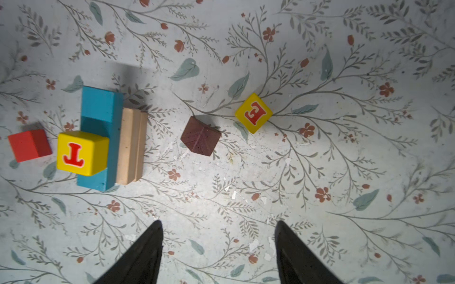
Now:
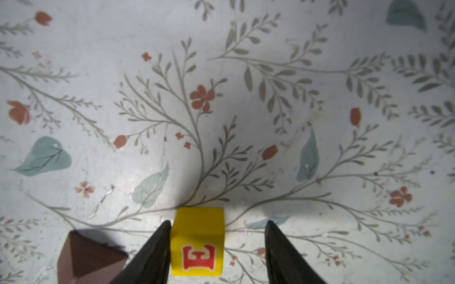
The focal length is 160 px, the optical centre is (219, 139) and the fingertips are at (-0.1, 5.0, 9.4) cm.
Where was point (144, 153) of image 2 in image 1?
[237, 66]
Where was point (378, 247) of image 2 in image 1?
[378, 127]
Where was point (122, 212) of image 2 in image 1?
[221, 103]
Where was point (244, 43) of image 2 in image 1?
[290, 5]
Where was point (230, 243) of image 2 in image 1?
[282, 124]
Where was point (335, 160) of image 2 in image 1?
[342, 66]
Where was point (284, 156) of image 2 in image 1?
[313, 65]
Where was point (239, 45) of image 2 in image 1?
[287, 6]
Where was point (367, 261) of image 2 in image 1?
[372, 139]
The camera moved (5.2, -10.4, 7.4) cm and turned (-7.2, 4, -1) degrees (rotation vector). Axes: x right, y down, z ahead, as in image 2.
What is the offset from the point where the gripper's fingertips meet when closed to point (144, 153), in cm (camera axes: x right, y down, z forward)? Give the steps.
Match in image 1: (237, 66)
Lens distortion: small, but non-square pixels can throw off triangulation
Depth ≈ 9.2 cm
Right of the camera = (x − centre x) × depth ÷ focal length = (144 − 219) × 9.2 ÷ 160 = -4.3 cm
Down from the camera = (y − centre y) × depth ÷ focal length = (153 − 139) × 9.2 ÷ 160 = 0.8 cm
Offset = (right, down, depth) − fingertips = (-4.3, 0.8, 9.2) − (-0.1, 5.0, 9.4) = (-4.2, -4.2, -0.2) cm
Is that point where the fingertips would close? no
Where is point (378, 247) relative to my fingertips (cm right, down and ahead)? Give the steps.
Match in image 1: (378, 127)
Lens distortion: small
Corrected for the turn = (378, 127) rotated by (7.2, -4, 1) degrees = (360, 110)
Disparity in y = 110 − 247 = -137 px
Pixels from centre = 110 − 139 = -29 px
Depth = (focal length × move down − pixels from centre × move ahead) ÷ disparity = (160 × (-10.4) − (-29) × 7.4) ÷ (-137) = (-1664 − (-214.6)) ÷ (-137) = -1449.4 ÷ (-137) = 10.6 cm
Right of the camera ≈ 10.6 cm
Down from the camera ≈ 6.8 cm
Offset = (right, down, depth) − fingertips = (10.6, 6.8, 10.6) − (-0.1, 5.0, 9.4) = (10.7, 1.8, 1.2) cm
Is that point where the fingertips would close? no
